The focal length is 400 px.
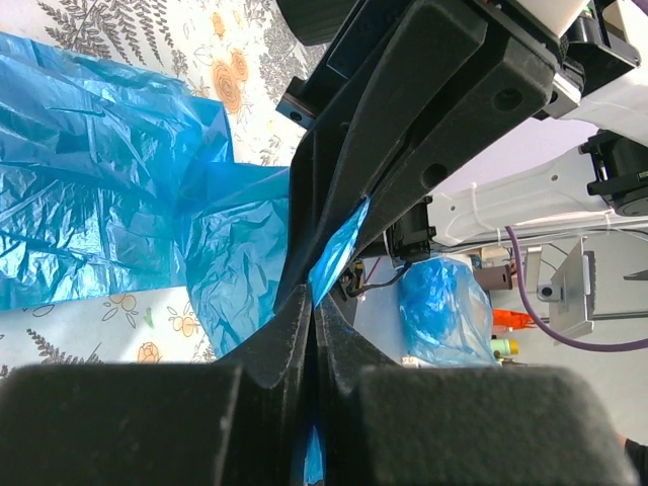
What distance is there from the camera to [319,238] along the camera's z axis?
0.477ft

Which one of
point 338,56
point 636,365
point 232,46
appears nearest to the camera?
point 338,56

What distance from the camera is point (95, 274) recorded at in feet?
0.595

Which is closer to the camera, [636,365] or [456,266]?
[456,266]

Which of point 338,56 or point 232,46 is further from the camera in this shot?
point 232,46

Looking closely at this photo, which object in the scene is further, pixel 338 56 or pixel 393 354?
pixel 393 354

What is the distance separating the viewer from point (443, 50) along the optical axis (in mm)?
107

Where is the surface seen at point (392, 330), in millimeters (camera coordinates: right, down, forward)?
(164, 180, 854)

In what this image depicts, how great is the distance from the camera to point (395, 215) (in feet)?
0.483

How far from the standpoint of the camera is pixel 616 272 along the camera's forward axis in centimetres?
292.6

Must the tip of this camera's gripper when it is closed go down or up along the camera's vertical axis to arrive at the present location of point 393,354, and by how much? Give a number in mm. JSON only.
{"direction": "down", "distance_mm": 210}

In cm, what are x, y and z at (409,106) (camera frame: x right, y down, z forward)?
(2.8, -4.2, 12.0)

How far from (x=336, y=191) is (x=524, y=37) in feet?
0.236

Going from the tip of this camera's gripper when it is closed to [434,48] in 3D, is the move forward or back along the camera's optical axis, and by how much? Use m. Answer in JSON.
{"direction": "back", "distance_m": 0.042}

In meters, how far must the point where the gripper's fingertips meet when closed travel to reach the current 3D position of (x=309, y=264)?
0.011

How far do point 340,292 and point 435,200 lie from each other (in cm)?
18.1

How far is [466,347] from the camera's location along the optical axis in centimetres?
101.2

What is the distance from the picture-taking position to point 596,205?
0.407m

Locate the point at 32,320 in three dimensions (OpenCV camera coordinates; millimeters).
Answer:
(-124, 32, 172)

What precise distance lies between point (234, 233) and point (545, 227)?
0.800 m

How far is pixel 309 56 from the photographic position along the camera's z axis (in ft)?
1.866

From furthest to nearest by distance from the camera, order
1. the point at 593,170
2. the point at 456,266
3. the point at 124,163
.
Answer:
the point at 456,266, the point at 593,170, the point at 124,163

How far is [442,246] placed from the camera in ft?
1.821

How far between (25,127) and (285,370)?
163 millimetres

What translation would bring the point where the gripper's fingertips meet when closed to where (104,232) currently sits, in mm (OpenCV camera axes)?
(-100, -25, 40)

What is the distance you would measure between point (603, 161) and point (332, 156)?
375 millimetres

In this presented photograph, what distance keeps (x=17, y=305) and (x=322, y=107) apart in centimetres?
15.1
